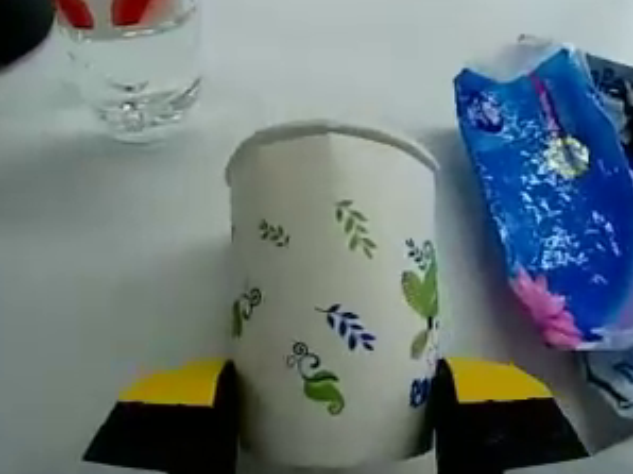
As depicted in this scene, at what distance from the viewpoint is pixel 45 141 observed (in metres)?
0.173

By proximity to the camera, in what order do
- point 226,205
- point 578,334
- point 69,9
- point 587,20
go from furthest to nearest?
point 587,20 > point 226,205 > point 578,334 > point 69,9

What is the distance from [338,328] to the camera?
9.5 centimetres

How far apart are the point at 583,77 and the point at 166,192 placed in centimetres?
18.5

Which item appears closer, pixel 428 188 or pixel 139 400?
pixel 139 400

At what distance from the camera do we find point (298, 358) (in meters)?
0.096

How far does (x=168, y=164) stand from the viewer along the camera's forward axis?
0.582 feet

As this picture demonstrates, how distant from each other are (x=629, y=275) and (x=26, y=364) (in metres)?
0.225

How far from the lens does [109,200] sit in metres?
0.166

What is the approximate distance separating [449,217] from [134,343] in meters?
0.133

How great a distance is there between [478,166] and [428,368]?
0.315 ft

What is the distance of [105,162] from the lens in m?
0.173

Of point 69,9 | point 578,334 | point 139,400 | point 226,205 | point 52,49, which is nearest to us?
point 139,400

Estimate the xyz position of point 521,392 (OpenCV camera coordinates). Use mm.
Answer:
(45, 36, 90)

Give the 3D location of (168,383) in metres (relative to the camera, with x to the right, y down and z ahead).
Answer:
(-0.034, 0.035, 0.097)

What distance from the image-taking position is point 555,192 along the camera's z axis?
0.164 m

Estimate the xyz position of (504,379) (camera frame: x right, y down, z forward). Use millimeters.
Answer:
(43, 35, 95)

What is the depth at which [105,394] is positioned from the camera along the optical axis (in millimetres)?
134

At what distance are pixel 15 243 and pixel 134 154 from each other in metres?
0.064

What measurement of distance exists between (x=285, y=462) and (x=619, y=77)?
27.7 centimetres

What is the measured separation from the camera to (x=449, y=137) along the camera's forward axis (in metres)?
0.204
